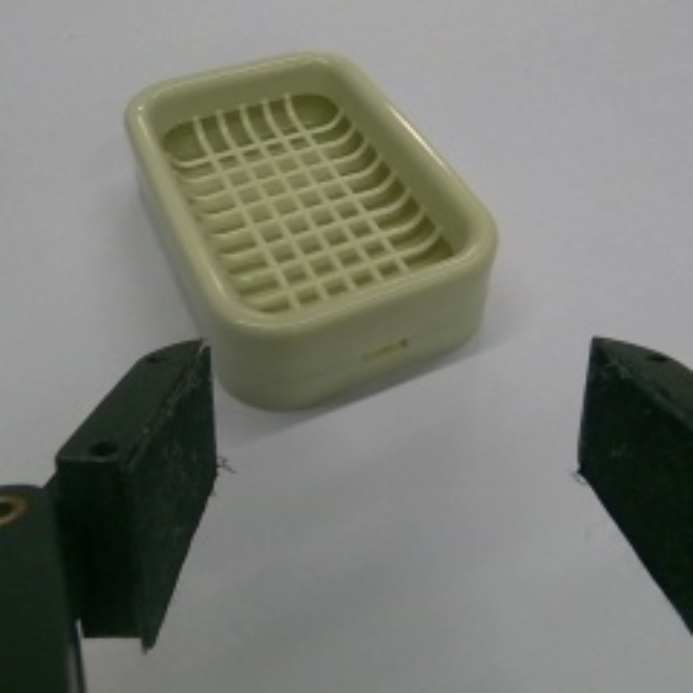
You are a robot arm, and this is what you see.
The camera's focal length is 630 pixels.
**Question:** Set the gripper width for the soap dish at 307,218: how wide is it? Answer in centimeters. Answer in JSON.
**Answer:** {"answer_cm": 8.7}

